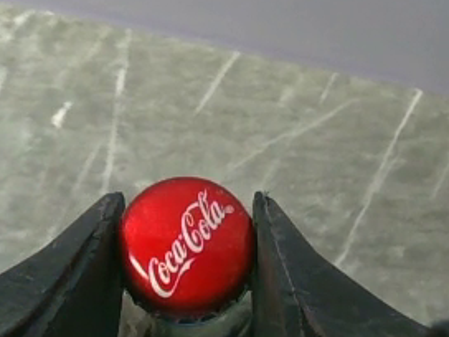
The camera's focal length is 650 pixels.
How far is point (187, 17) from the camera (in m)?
0.52
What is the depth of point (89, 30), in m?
0.54
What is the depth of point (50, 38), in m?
0.54
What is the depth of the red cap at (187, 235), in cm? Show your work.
Real size: about 2.7 cm
Opposite edges: (187, 177), (187, 316)
Size in pixels = 316 - 177 = 139 px
Depth = focal length * real size / size in pixels = 650 * 2.7 / 139 = 12.6 cm
